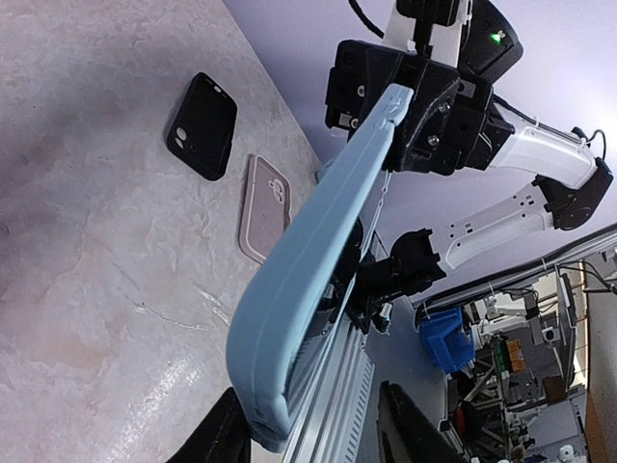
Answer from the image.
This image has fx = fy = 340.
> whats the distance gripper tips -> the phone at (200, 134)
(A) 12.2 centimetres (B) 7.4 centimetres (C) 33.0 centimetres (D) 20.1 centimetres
C
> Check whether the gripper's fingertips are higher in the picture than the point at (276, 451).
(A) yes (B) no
A
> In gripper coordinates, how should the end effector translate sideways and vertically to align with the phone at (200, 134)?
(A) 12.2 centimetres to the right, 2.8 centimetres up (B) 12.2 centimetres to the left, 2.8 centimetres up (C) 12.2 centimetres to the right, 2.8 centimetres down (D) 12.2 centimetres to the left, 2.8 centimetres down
B
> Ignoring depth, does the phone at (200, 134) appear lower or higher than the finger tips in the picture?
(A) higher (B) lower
A
